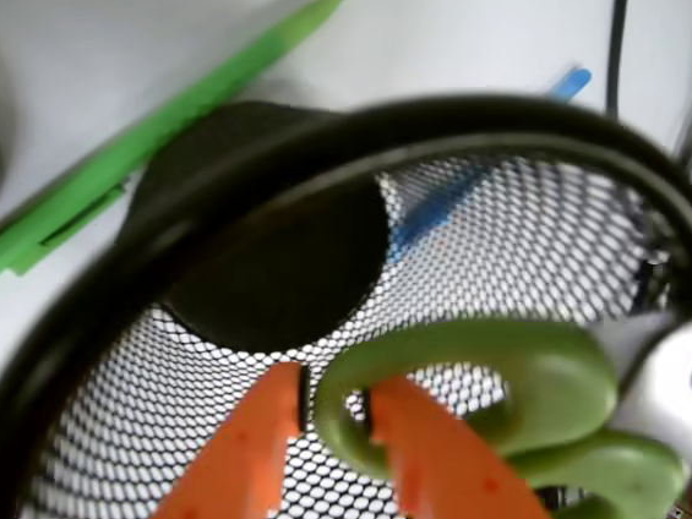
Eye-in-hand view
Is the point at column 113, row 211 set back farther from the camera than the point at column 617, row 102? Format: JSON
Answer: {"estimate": false}
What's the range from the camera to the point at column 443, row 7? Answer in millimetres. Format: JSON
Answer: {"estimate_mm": 160}
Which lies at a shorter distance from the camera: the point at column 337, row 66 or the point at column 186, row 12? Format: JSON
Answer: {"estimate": "point at column 186, row 12"}
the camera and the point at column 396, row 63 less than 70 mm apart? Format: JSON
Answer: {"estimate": false}
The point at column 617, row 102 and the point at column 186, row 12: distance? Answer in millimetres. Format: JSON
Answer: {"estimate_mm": 242}
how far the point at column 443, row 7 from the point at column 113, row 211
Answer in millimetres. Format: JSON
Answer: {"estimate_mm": 137}
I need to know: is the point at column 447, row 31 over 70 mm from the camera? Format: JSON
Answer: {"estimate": true}
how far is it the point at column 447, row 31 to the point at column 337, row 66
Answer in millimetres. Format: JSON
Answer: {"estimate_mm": 52}
